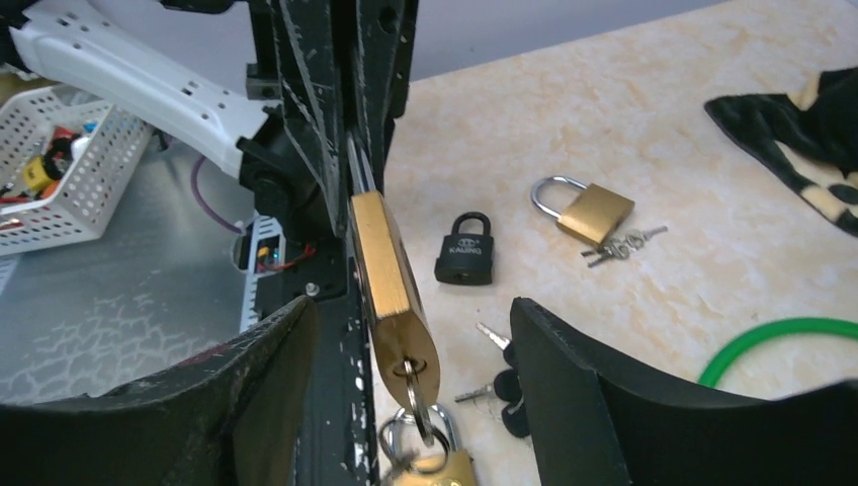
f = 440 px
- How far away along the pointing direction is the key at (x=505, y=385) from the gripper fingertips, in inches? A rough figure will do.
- 3 inches
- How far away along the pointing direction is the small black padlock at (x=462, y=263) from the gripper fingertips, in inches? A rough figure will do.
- 7 inches
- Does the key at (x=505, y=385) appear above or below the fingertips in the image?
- below
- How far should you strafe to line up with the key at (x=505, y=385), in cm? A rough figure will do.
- 7 centimeters right
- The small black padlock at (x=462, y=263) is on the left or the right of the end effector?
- right
